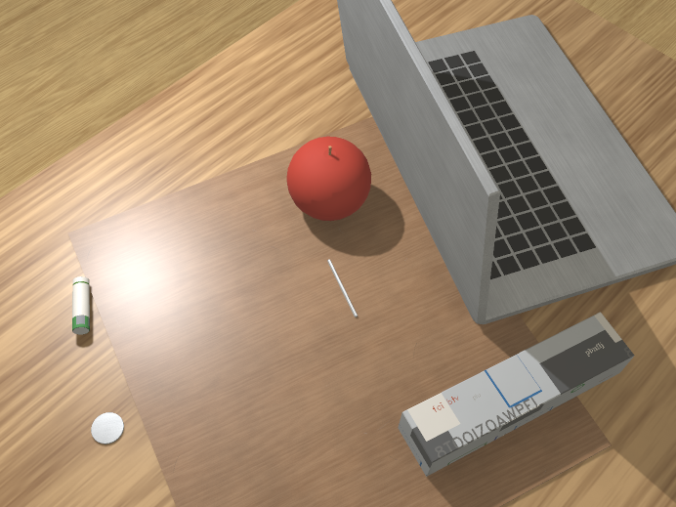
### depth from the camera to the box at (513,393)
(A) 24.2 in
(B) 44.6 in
A

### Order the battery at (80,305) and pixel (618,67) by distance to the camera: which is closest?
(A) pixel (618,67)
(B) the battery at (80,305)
B

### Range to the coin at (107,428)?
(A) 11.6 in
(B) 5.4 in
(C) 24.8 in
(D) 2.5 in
C

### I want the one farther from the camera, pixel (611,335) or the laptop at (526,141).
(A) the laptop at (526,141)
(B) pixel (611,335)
A

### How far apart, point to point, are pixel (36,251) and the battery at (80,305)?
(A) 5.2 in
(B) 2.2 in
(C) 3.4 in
C

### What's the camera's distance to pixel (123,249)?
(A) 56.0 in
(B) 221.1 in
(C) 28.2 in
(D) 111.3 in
C

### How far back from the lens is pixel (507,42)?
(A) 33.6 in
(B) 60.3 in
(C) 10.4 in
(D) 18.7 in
A

